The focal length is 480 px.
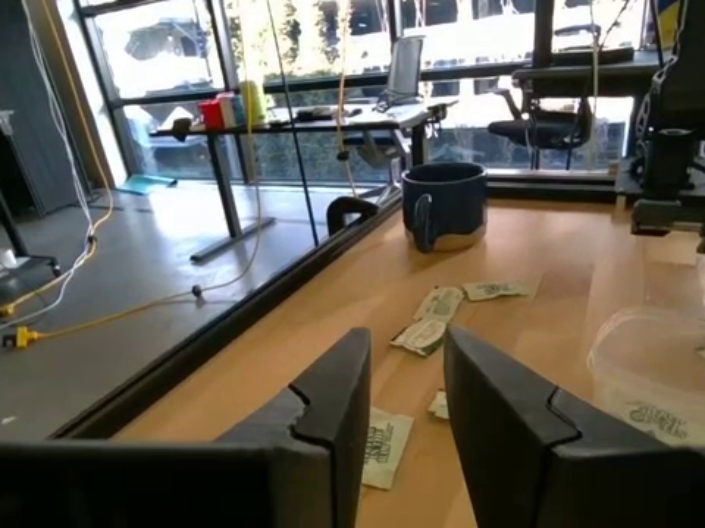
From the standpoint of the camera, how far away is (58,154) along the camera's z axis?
4.257 meters

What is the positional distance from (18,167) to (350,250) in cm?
447.4

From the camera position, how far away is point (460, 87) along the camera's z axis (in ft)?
10.236

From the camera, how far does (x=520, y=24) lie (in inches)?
111.83

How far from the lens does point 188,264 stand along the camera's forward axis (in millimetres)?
3043

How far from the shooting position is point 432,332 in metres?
0.418

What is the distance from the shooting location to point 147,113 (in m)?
4.422

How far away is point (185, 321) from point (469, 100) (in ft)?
7.347

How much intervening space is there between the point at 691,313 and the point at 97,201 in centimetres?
495.8

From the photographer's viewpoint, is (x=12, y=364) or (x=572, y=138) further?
(x=572, y=138)

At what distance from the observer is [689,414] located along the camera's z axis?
0.236 m

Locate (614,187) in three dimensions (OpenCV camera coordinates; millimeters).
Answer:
(384, -113, 682)

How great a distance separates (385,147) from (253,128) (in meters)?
0.723

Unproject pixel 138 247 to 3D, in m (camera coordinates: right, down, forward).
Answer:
(-1.509, -0.119, 3.390)

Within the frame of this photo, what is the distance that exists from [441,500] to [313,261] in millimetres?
347

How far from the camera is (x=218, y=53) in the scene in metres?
3.646

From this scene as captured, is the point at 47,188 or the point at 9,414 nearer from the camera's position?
the point at 9,414

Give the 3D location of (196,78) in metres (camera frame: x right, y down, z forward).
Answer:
(-1.321, -1.571, 4.050)

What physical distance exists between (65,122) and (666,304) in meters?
4.986

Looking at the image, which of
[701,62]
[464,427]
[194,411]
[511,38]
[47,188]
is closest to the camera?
[464,427]

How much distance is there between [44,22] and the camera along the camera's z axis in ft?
13.138

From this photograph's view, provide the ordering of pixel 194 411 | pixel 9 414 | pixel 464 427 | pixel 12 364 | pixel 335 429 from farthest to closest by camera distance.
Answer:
pixel 12 364
pixel 9 414
pixel 194 411
pixel 464 427
pixel 335 429

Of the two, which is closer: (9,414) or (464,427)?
(464,427)
